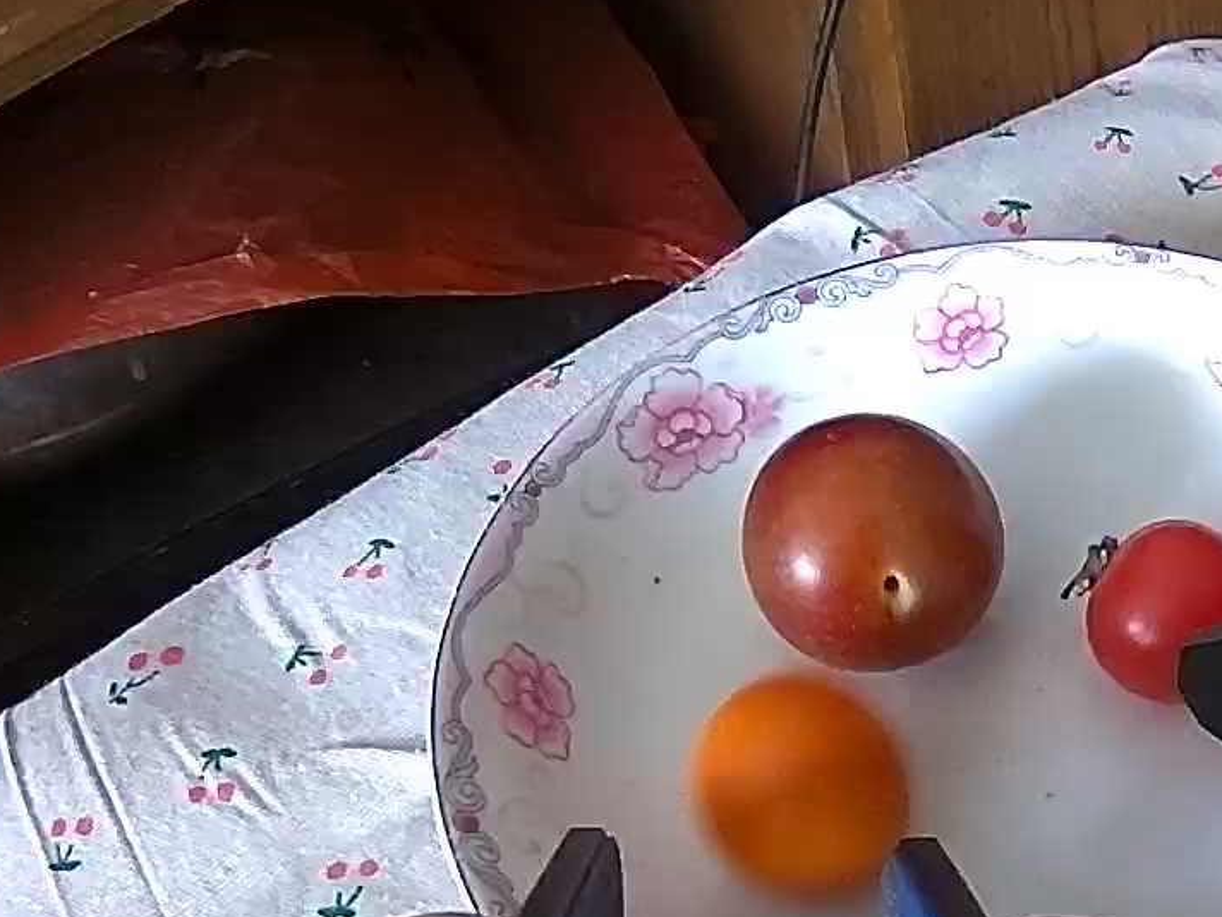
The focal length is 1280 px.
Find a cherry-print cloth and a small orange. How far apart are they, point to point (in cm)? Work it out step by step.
Cherry-print cloth: pixel (225, 773), depth: about 21.8 cm
Small orange: pixel (797, 773), depth: about 17.0 cm
Difference in the image plane: about 10.3 cm
Depth difference = 21.8 - 17.0 = 4.8 cm
Straight-line distance = sqrt(difference in the image plane^2 + depth difference^2) = sqrt(10.3^2 + 4.8^2) = 11.4 cm
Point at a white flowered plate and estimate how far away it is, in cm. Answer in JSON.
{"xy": [1121, 387], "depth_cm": 23.5}
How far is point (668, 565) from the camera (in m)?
0.226
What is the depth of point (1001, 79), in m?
0.323
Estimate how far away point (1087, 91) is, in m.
0.318
